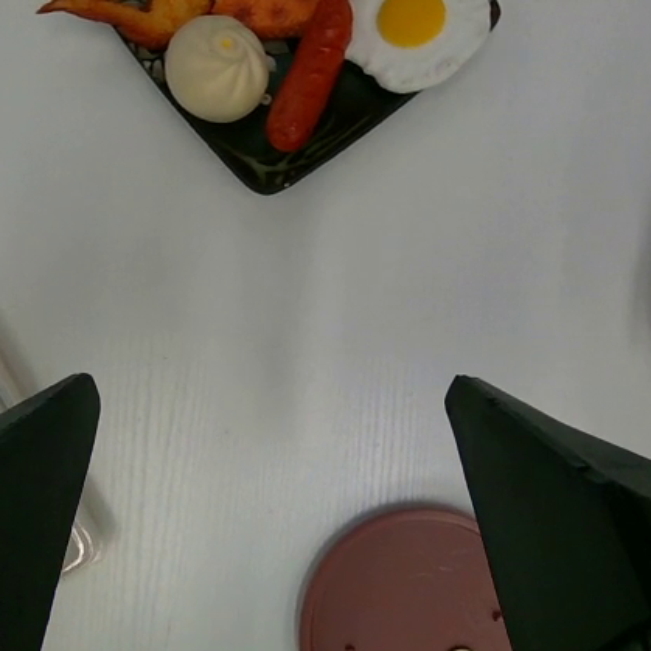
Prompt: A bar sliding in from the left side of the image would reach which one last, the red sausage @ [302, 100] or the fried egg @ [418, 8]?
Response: the fried egg

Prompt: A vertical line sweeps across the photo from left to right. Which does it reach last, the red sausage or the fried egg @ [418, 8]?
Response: the fried egg

